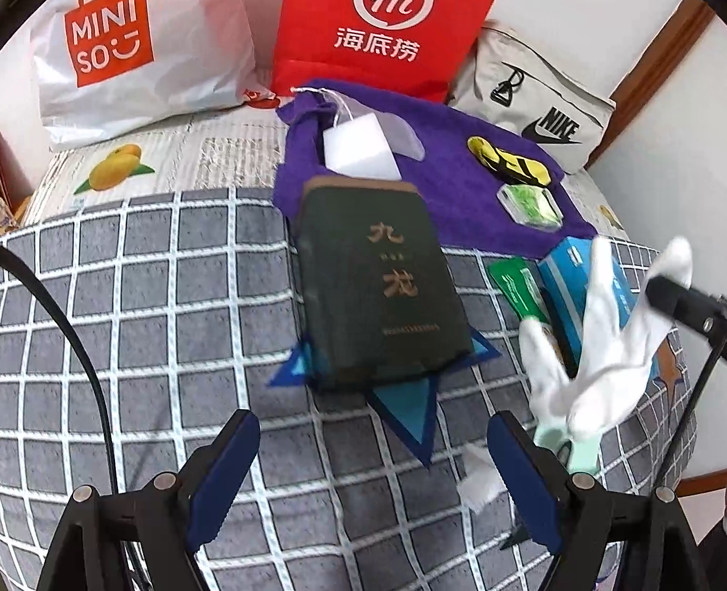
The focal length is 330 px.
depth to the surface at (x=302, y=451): 16 centimeters
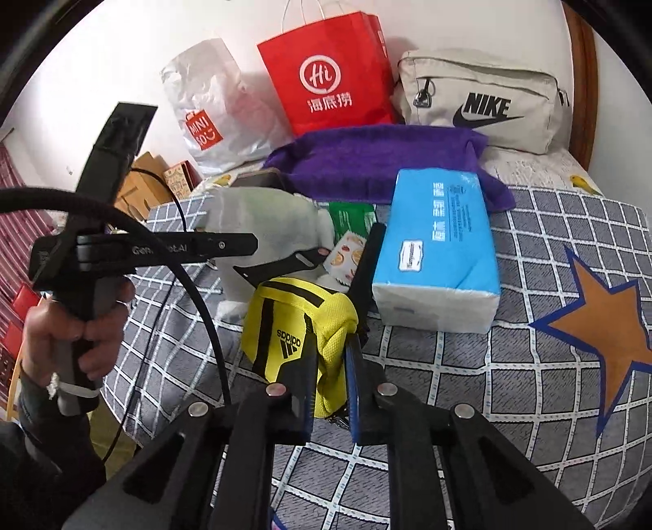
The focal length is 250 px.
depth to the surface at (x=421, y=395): 16 centimeters
